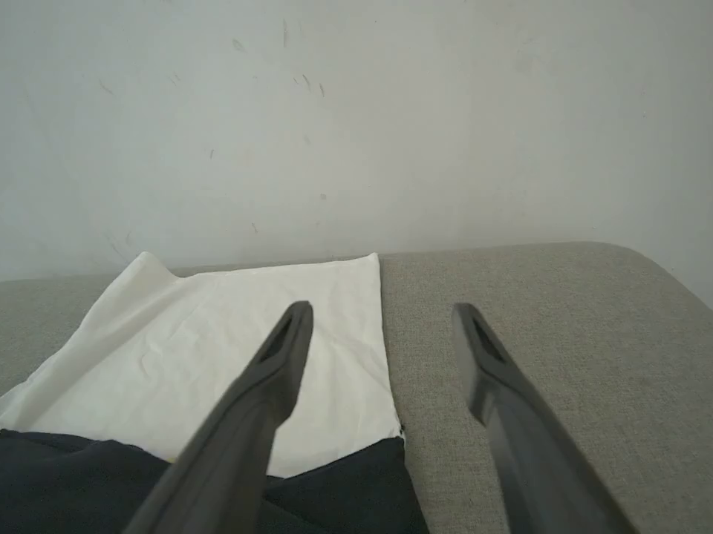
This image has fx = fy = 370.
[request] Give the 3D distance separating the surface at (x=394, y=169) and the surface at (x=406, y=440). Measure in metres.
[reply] 0.393 metres
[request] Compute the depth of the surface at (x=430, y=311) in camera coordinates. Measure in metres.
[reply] 0.363 metres
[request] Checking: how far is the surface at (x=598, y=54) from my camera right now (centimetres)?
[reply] 43.3 centimetres
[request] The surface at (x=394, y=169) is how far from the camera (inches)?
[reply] 21.3 inches
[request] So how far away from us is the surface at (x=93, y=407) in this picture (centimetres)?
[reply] 30.7 centimetres
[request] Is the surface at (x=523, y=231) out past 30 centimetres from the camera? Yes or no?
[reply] Yes
